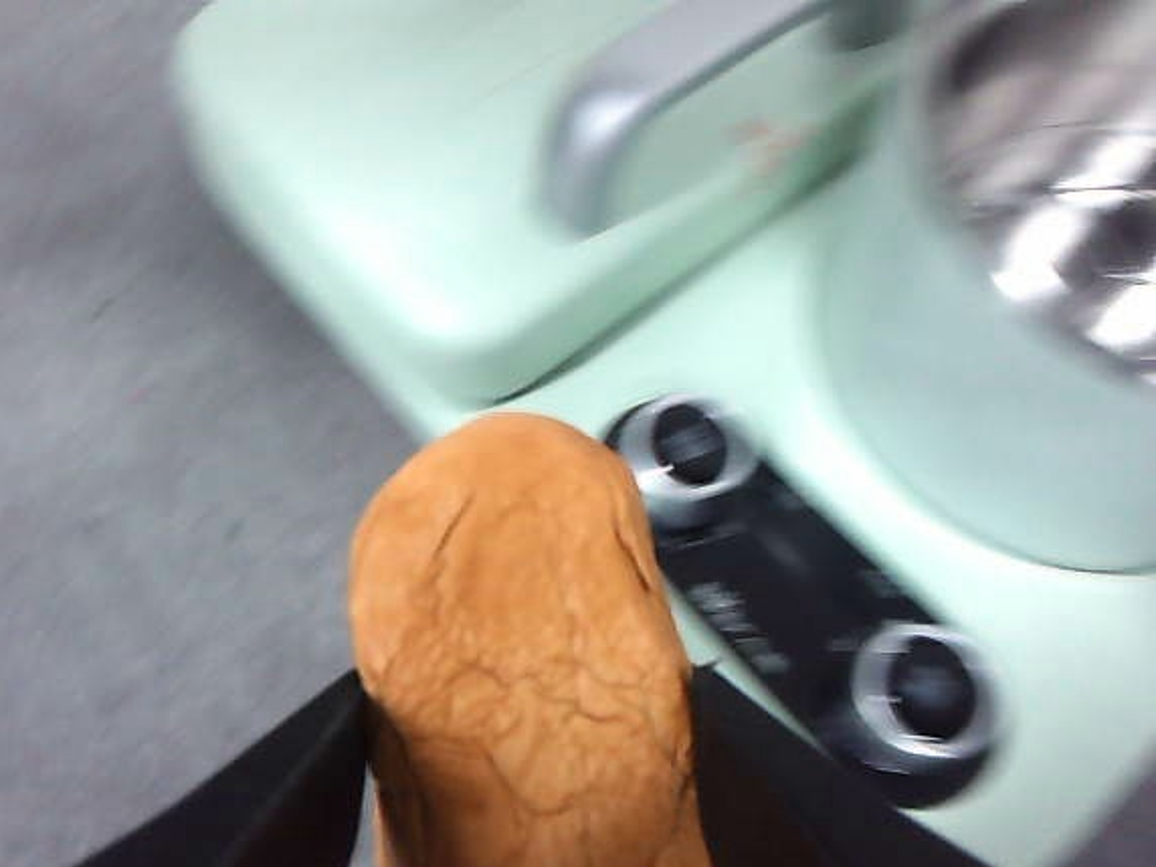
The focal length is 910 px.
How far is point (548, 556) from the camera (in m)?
0.113
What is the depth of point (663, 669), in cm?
11.0
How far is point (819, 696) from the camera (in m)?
0.234
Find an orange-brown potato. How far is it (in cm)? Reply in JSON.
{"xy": [524, 667], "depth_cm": 10.7}
